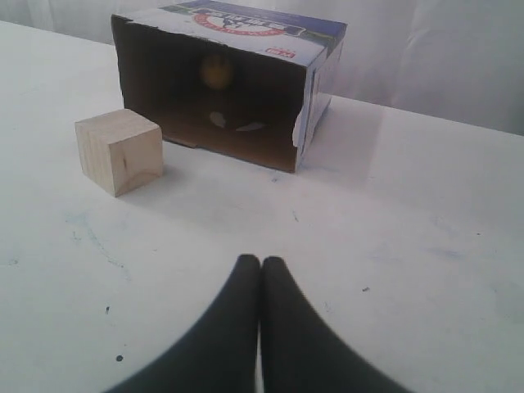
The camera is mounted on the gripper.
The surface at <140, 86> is 0.051 m above the table.
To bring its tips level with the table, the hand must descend 0.165 m.
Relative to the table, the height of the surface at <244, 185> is 0.000 m.
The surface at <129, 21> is 0.138 m above the table.
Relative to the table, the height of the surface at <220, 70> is 0.049 m.
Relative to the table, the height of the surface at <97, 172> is 0.017 m.
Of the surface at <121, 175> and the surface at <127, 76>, the surface at <127, 76> is higher.
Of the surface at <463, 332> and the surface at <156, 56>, the surface at <156, 56> is higher.
